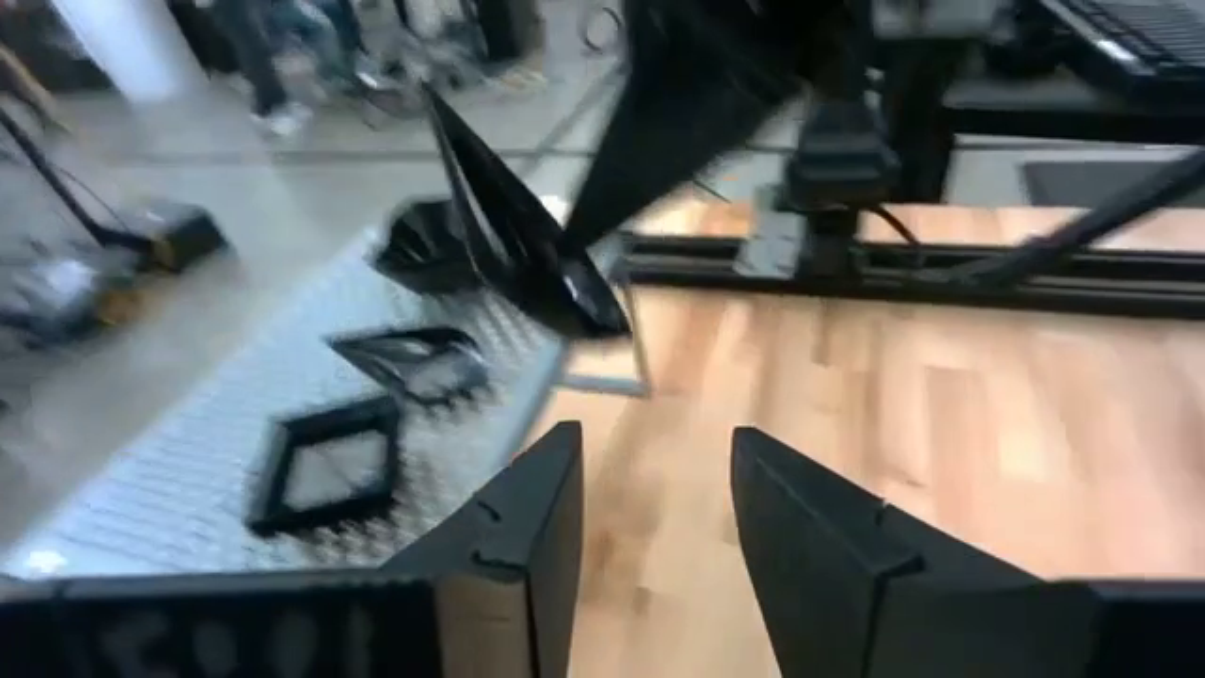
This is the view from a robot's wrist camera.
To get to the black teardrop-shaped plate seen at column 541, row 272, does the small square black plate seen at column 358, row 417 need to travel up or down in the frame? Answer: up
The small square black plate seen at column 358, row 417 stays put; if you carried the black teardrop-shaped plate seen at column 541, row 272 there, would you move it right or left across the image? Answer: left
Moving the black teardrop-shaped plate seen at column 541, row 272 so it sits at the small square black plate seen at column 358, row 417: farther from the camera, or closer to the camera? Answer: farther
Is the small square black plate seen at column 358, row 417 narrower than a width of 40 mm? Answer yes or no. Answer: no
